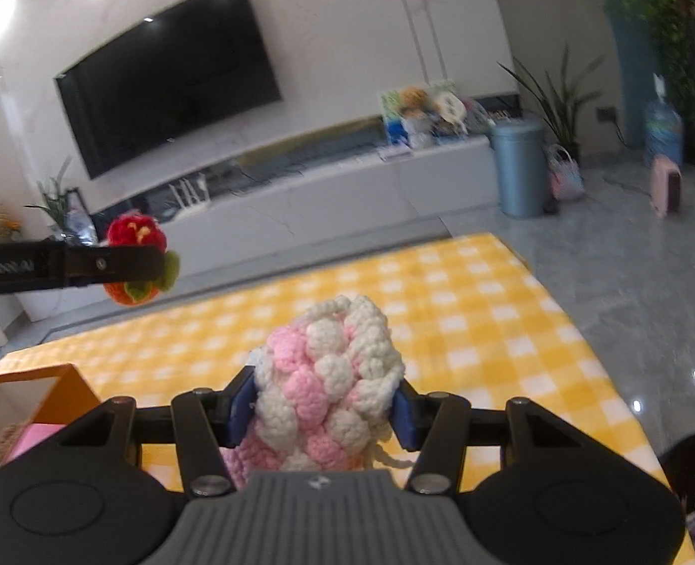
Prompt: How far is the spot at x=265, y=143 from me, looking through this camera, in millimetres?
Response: approx. 1711 mm

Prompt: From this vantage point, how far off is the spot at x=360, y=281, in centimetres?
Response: approx. 50.0 cm

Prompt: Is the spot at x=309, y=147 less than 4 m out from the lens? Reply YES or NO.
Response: YES

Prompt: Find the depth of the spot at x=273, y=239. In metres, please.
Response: approx. 1.699 m

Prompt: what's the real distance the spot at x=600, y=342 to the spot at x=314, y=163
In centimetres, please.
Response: approx. 146.3 cm

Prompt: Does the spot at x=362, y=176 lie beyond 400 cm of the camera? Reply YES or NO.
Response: NO

